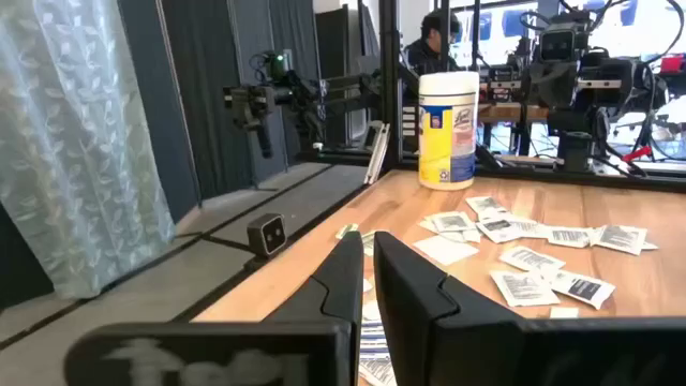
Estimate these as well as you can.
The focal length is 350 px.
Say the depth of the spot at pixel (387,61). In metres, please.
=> 0.748 m
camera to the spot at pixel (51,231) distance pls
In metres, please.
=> 1.834 m
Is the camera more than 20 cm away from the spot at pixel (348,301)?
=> No
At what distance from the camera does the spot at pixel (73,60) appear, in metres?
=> 1.837 m
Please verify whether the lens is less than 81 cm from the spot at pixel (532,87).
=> Yes
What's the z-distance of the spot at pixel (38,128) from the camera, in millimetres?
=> 1691 mm
